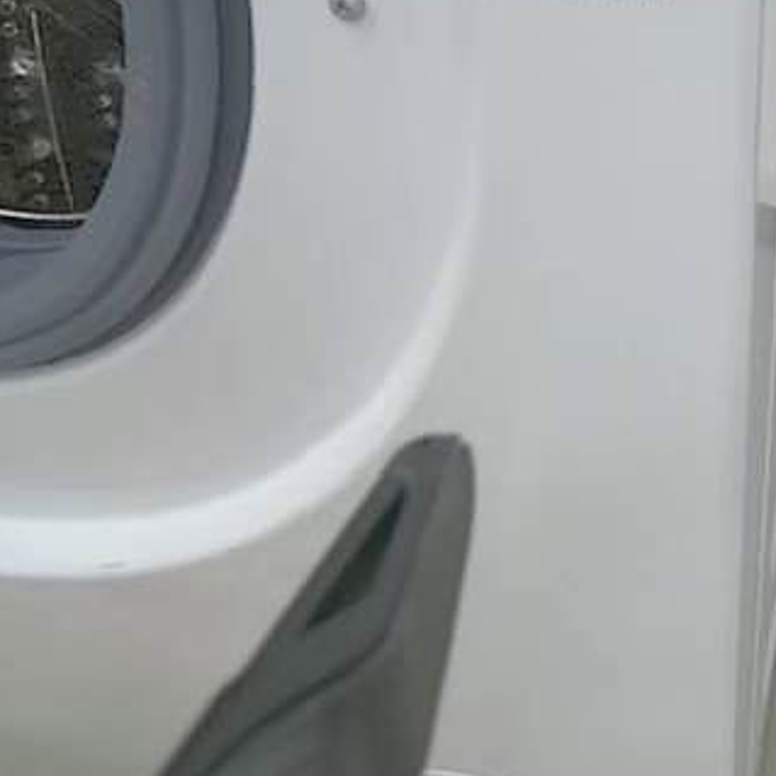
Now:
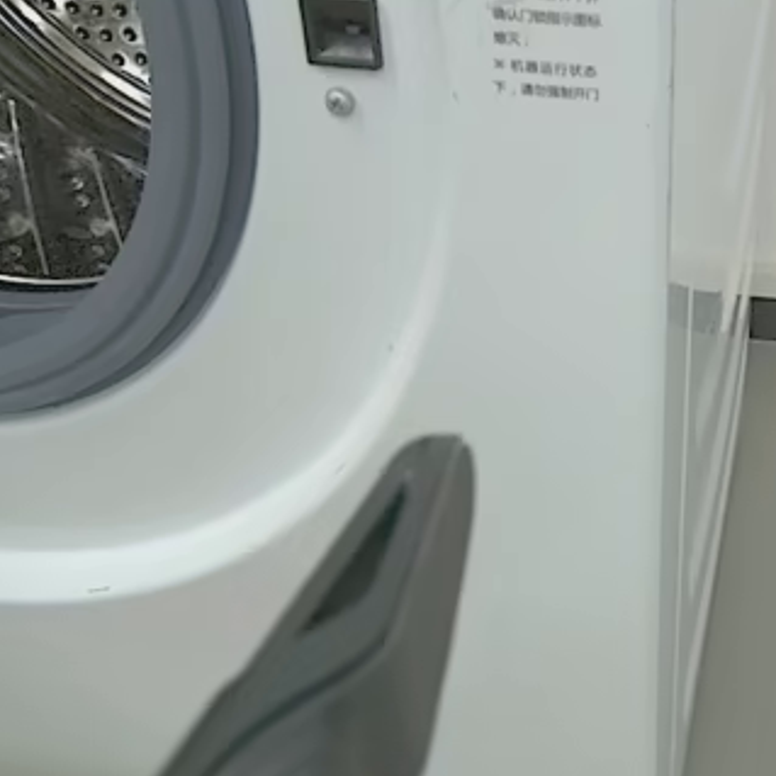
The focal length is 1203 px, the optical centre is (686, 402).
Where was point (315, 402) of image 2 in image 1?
[338, 361]
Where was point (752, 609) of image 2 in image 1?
out of view
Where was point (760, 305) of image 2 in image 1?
out of view
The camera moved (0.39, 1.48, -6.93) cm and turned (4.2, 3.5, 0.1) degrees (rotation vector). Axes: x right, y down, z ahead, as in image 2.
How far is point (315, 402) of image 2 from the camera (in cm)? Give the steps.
Match in image 1: (338, 361)
Lens distortion: small
Corrected for the turn = (338, 361) rotated by (-4.2, -3.5, -0.1) degrees = (257, 450)
Disparity in x = 257 - 315 = -58 px
Pixels from centre = 257 - 686 = -429 px
Depth = (focal length · move right - pixels from centre · move ahead) / disparity = (1203 · 0.39 - (-429) · (-6.93)) / (-58) = (469.17 - 2972.97) / (-58) = -2503.8 / (-58) = 43.2 cm
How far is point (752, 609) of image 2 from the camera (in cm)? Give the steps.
Match in image 1: out of view, so can't triangulate
Estimated depth ≈ 82.9 cm
